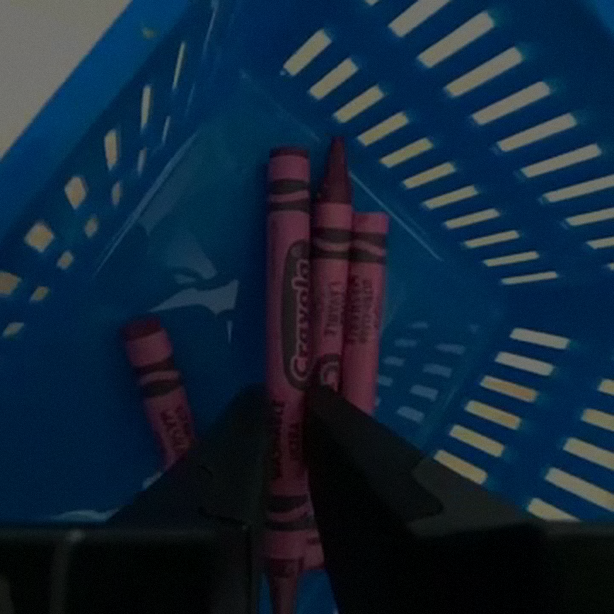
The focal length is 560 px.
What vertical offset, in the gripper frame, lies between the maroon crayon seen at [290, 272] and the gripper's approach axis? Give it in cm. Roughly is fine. up: 3 centimeters
